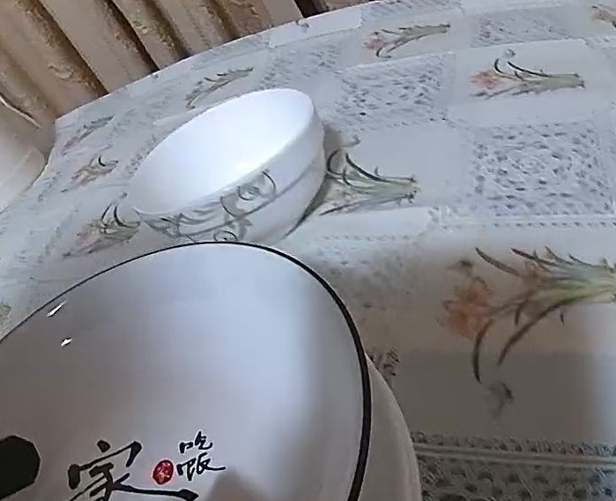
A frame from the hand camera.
Q1. what is distance of the spot at pixel 515,149 to the camera
A rough figure will do.
A1. 28 cm

Q2. camera-to-spot at pixel 297,163 minus camera-to-spot at pixel 289,395? A rough figure will do.
A2. 12 cm

Q3. How long would a straight line from the spot at pixel 515,149 to the spot at pixel 297,163 be? A rough figure will do.
A3. 12 cm

Q4. the spot at pixel 572,287 or the spot at pixel 15,208 nearer to camera
A4. The spot at pixel 572,287

Q5. Who's closer to the camera, the spot at pixel 305,423 or the spot at pixel 22,138?
A5. The spot at pixel 305,423

Q6. How far does the spot at pixel 289,395 sit from the spot at pixel 22,138? A rough figure will do.
A6. 60 cm

Q7. Straight-line distance, the spot at pixel 305,423 to the spot at pixel 572,287? A rough figure will do.
A7. 13 cm

